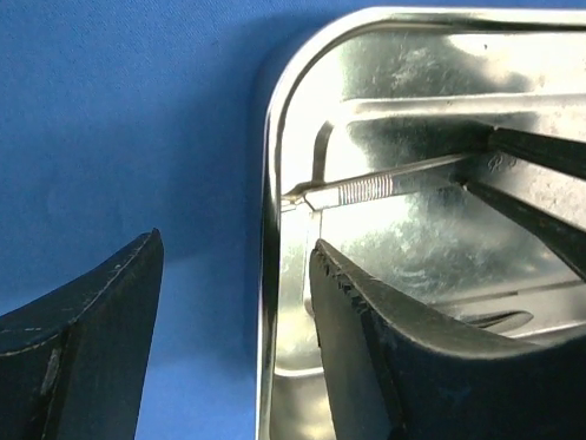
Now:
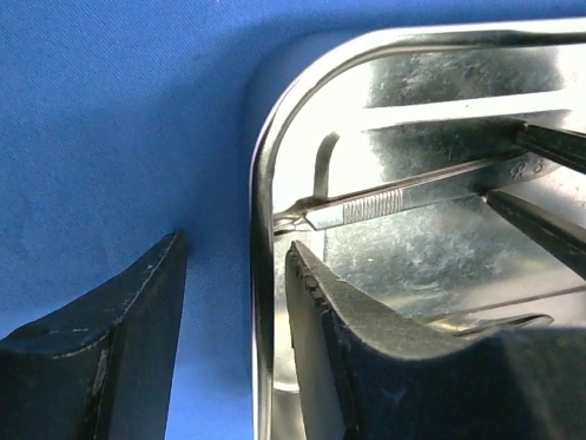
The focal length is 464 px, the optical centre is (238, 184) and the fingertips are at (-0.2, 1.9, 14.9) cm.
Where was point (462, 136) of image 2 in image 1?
[444, 129]
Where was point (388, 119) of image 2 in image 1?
[380, 108]
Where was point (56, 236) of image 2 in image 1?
[77, 204]
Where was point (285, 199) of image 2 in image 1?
[287, 182]
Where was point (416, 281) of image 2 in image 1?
[405, 268]
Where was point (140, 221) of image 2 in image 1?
[157, 193]
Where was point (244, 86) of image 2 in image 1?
[255, 72]
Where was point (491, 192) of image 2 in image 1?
[473, 183]
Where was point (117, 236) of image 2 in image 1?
[133, 207]
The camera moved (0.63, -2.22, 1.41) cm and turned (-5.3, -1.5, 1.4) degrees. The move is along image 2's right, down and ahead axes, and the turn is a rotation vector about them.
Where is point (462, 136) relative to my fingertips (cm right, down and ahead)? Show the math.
In image 1: (444, 129)
Lens distortion: small
Corrected for the turn = (444, 129) rotated by (5.3, 1.5, -1.4) degrees = (460, 79)
Disparity in y = 79 - 136 = -57 px
Pixels from centre = 79 - 184 = -105 px
Depth = (focal length * move down - pixels from centre * move ahead) / disparity = (464 * (-2.22) - (-105) * 1.41) / (-57) = (-1030.08 - (-148.05)) / (-57) = -882.03 / (-57) = 15.5 cm
Right of the camera = (x - centre x) * depth / focal length = (462 - 238) * 15.5 / 464 = 7.5 cm
Down from the camera = (y - centre y) * depth / focal length = (136 - 184) * 15.5 / 464 = -1.6 cm
Offset = (right, down, depth) - fingertips = (7.5, -1.6, 15.5) - (-0.2, 1.9, 14.9) = (7.7, -3.5, 0.6) cm
Between the fingers? no
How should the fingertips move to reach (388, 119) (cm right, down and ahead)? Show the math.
In image 1: (380, 108)
Lens distortion: small
Corrected for the turn = (380, 108) rotated by (5.3, 1.5, -1.4) degrees = (394, 59)
Disparity in y = 59 - 119 = -60 px
Pixels from centre = 59 - 184 = -125 px
Depth = (focal length * move down - pixels from centre * move ahead) / disparity = (464 * (-2.22) - (-125) * 1.41) / (-60) = (-1030.08 - (-176.25)) / (-60) = -853.83 / (-60) = 14.2 cm
Right of the camera = (x - centre x) * depth / focal length = (388 - 238) * 14.2 / 464 = 4.6 cm
Down from the camera = (y - centre y) * depth / focal length = (119 - 184) * 14.2 / 464 = -2.0 cm
Offset = (right, down, depth) - fingertips = (4.6, -2.0, 14.2) - (-0.2, 1.9, 14.9) = (4.8, -3.9, -0.7) cm
Between the fingers? no
